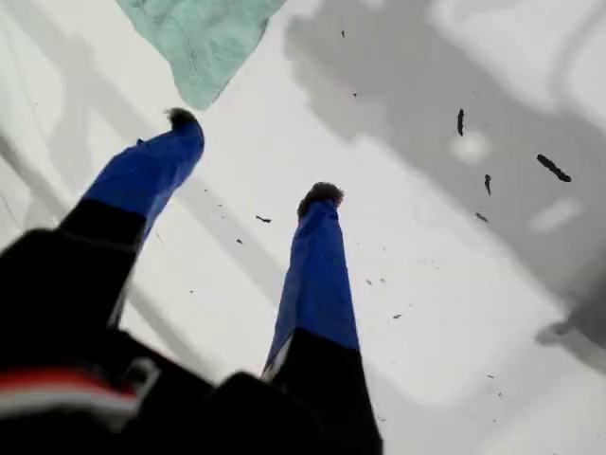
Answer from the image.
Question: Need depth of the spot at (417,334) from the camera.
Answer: 250 mm

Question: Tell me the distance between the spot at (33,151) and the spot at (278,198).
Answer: 229 mm

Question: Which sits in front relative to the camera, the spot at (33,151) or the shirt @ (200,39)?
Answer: The shirt @ (200,39)

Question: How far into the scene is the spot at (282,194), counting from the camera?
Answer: 252 mm

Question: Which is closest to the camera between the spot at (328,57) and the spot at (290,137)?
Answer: The spot at (328,57)

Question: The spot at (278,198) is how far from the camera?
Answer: 254 mm

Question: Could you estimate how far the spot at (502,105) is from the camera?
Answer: 173 mm

